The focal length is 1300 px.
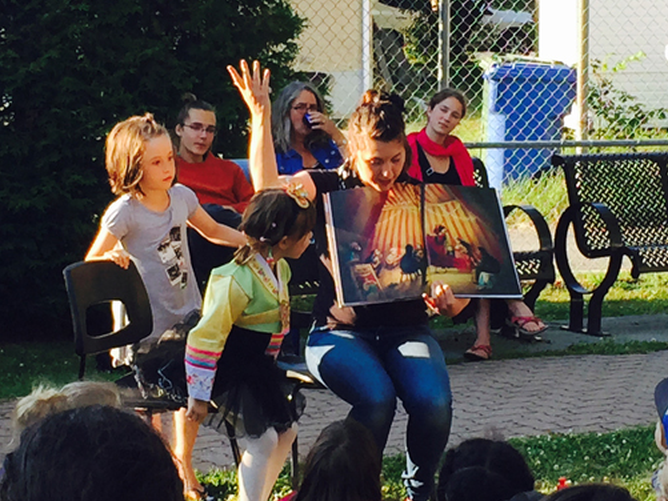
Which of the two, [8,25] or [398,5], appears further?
[398,5]

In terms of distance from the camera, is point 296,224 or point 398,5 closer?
point 296,224

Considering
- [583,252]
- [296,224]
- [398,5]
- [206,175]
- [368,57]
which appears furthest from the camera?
[398,5]

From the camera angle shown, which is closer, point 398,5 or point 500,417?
point 500,417

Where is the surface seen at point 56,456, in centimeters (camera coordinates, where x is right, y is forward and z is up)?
(-46, 219, -34)

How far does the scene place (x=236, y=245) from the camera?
617cm

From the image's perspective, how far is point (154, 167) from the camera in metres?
5.59

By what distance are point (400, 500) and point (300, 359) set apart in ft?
4.36

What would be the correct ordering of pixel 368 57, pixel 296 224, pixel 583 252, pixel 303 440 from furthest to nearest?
pixel 368 57, pixel 583 252, pixel 303 440, pixel 296 224

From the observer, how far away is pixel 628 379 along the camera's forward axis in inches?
296

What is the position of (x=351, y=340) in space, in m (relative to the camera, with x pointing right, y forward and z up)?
(0.07, 4.88, -0.34)

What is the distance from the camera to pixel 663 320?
9.27m

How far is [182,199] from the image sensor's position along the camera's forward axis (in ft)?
19.2

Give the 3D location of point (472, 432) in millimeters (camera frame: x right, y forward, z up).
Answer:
(692, 6458, -909)

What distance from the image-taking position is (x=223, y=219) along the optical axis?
7195mm

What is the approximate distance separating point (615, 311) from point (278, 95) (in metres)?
3.18

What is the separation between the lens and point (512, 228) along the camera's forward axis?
515 inches

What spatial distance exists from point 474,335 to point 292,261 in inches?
73.9

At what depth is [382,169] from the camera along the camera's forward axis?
192 inches

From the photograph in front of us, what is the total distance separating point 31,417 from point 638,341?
570 centimetres

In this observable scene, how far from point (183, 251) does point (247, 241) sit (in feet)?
3.35

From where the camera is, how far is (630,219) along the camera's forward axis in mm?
9393

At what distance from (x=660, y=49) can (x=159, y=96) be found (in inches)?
676
